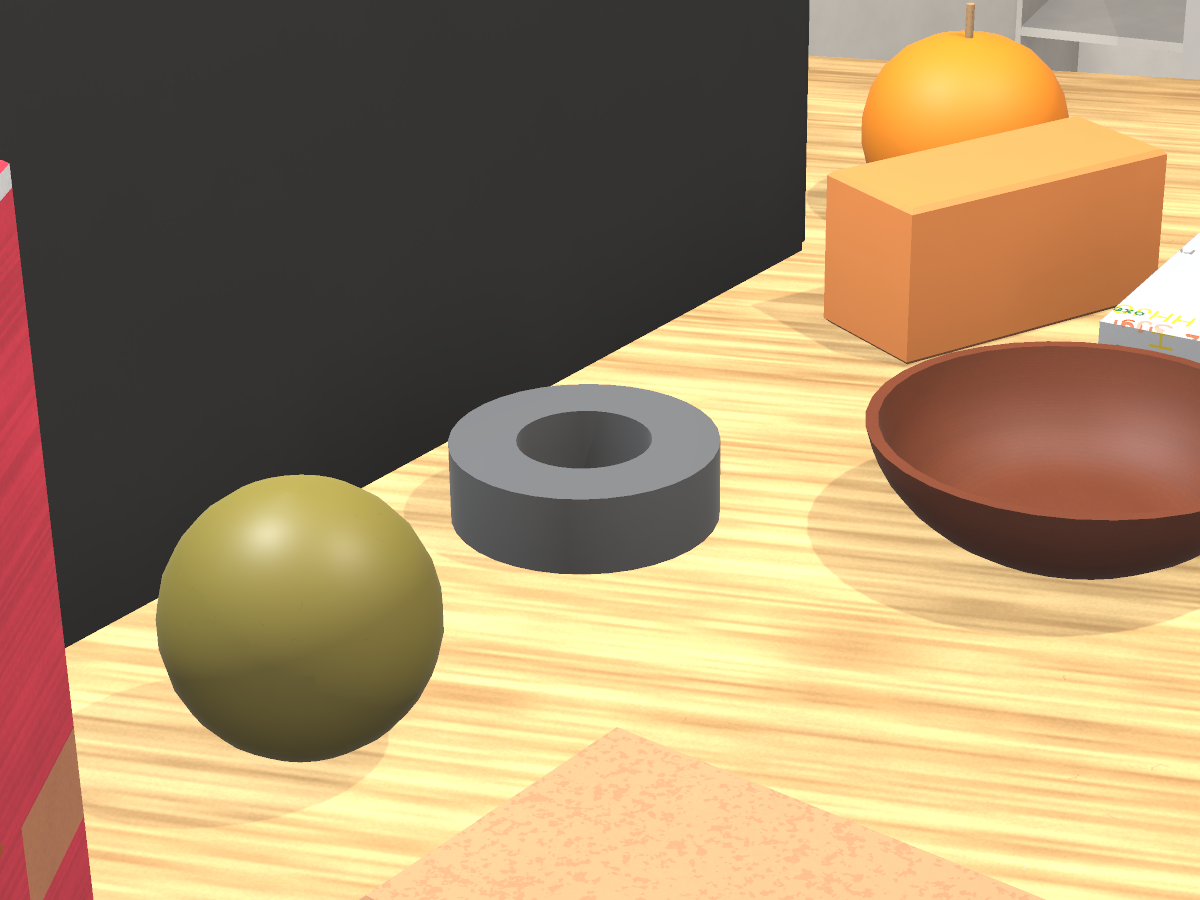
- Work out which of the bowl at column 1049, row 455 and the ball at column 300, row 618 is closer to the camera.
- The nearer one is the ball.
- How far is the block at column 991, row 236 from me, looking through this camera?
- 705 mm, roughly.
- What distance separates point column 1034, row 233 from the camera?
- I'd say 713 mm.
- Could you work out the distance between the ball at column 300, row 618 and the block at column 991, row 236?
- ~276 mm
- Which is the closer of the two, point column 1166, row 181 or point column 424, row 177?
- Point column 424, row 177 is nearer the lens.
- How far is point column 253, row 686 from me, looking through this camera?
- Its depth is about 502 mm.
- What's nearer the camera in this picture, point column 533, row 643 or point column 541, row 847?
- Point column 541, row 847, it seems.
